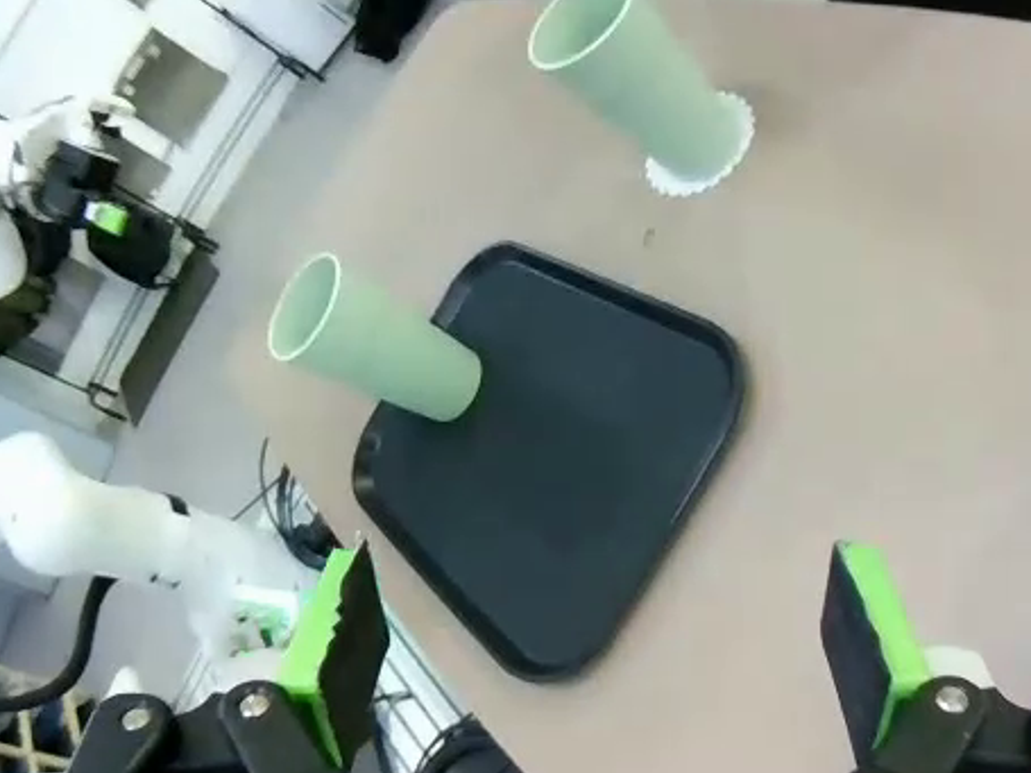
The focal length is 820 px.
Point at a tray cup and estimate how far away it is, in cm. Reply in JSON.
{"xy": [603, 41], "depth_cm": 48.0}
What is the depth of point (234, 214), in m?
3.805
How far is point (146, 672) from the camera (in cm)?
263.4
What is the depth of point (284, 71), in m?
3.921
